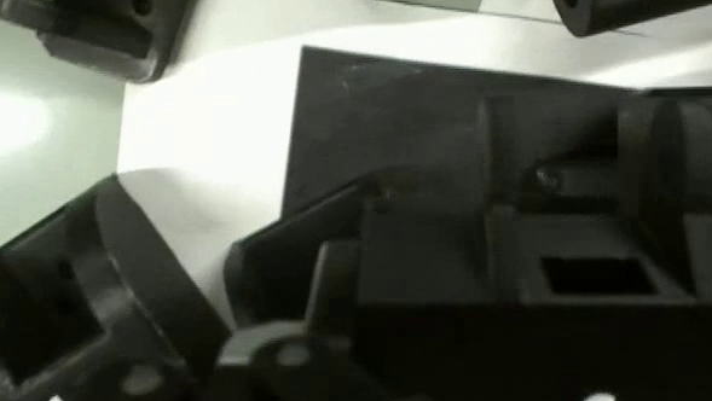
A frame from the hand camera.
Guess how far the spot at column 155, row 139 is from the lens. About 244 mm.
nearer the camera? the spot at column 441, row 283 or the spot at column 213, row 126 The spot at column 441, row 283.
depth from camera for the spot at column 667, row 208 About 147 mm.
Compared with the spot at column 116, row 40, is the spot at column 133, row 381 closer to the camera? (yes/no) Yes.
